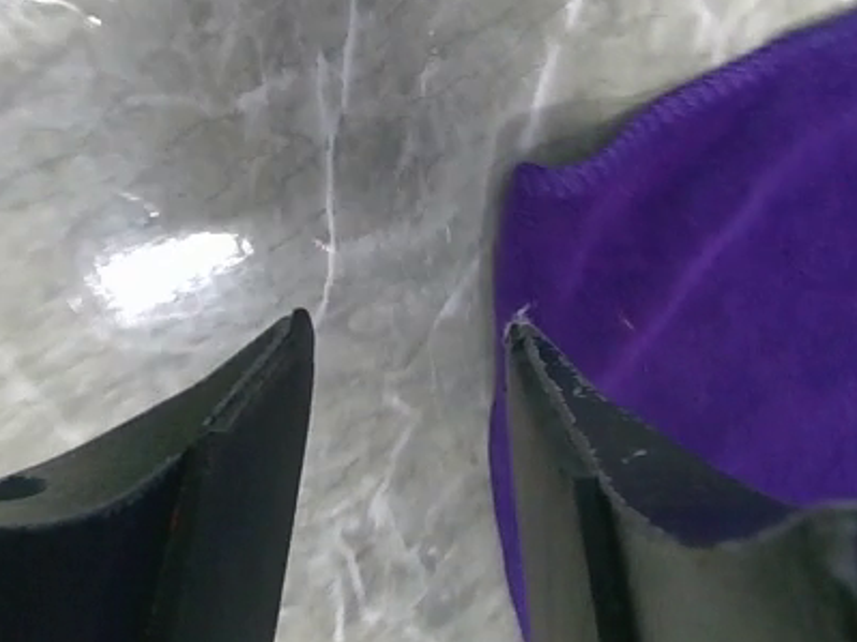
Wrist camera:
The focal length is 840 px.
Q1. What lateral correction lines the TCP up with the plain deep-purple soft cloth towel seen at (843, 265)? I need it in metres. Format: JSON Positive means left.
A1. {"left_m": -0.113}

